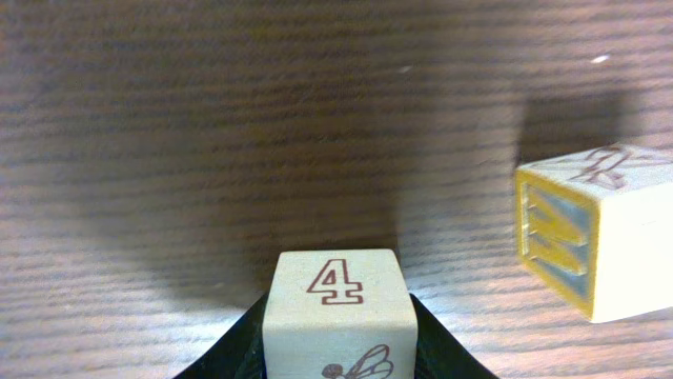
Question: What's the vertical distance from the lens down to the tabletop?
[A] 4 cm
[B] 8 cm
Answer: B

